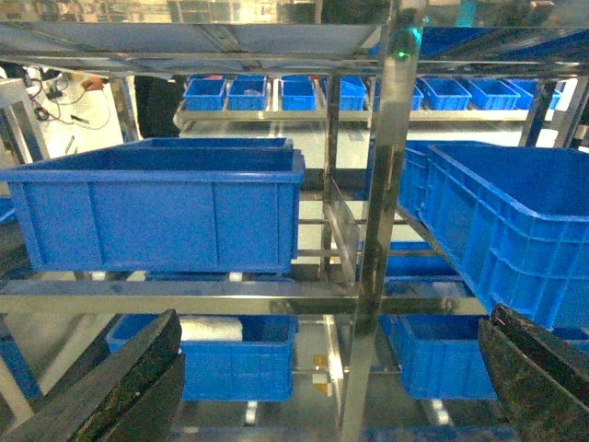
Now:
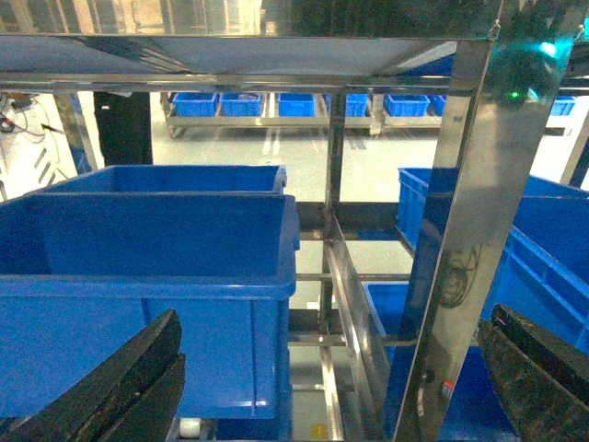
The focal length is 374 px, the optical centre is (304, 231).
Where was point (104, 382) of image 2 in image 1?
on the gripper
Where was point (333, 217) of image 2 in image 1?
[331, 179]
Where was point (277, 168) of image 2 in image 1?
[285, 139]
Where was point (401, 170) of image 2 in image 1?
hidden
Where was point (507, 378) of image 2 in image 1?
on the gripper
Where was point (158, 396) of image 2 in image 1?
on the gripper
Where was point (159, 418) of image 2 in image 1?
on the gripper
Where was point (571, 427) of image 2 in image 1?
on the gripper
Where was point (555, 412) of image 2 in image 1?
on the gripper
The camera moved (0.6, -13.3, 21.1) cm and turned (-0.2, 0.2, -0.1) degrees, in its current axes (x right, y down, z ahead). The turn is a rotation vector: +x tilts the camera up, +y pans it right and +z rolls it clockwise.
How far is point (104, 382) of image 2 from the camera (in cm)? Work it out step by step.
Match in image 1: it moves with the camera, so can't triangulate
Estimated depth ≈ 7.1 cm
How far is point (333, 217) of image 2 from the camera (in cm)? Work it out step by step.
Match in image 1: (331, 179)
Lens distortion: small
With the camera's turn undone = (331, 179) rotated by (0.2, -0.2, 0.1) degrees = (330, 178)
Disparity in y = 178 − 217 = -39 px
Pixels from centre = 178 − 231 = -53 px
Depth = (focal length × move down − pixels from centre × move ahead) ÷ disparity = (374 × (-13.3) − (-53) × 21.1) ÷ (-39) = (-4974.2 − (-1118.3)) ÷ (-39) = -3855.9 ÷ (-39) = 98.9 cm
